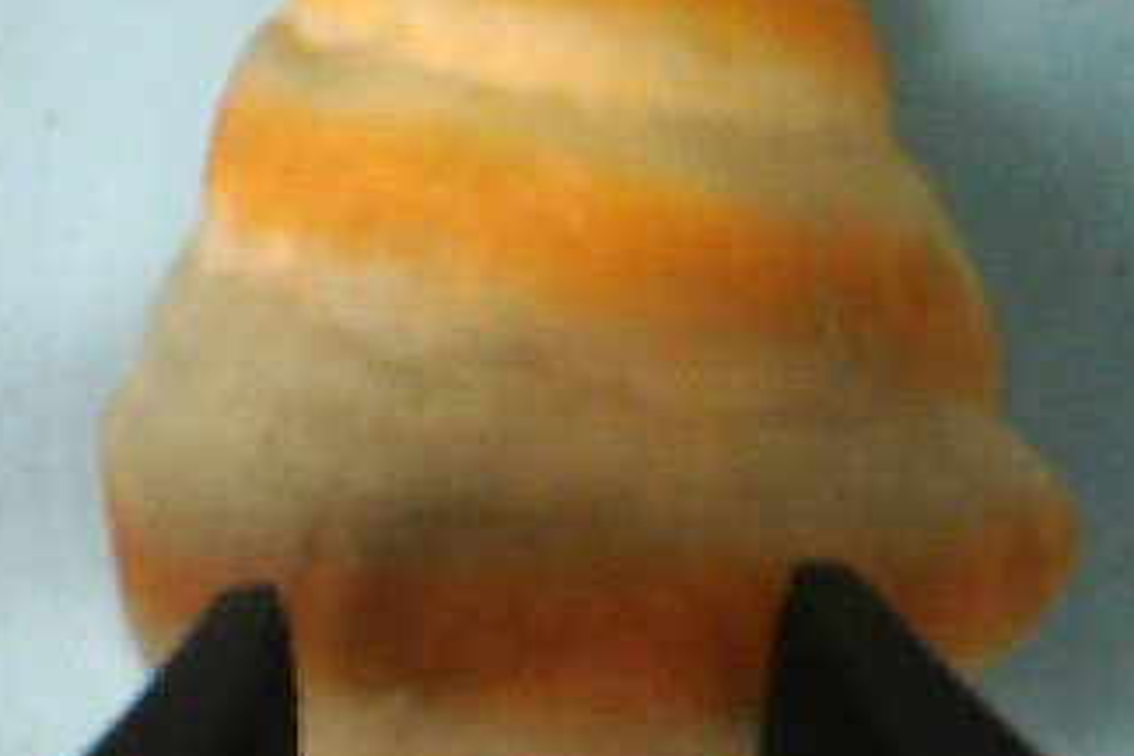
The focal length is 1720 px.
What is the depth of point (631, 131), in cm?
13.7
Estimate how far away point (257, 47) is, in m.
0.149
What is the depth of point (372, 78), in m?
0.140
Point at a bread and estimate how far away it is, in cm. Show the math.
Pixel: (572, 320)
Endpoints: (107, 488), (915, 169)
Apparent span = √((915 − 107)² + (488 − 169)²) = 869 px
Actual span ≈ 7.3 cm
Depth = focal length × actual span ÷ apparent span = 1720 × 7.3 ÷ 869 = 14.4 cm
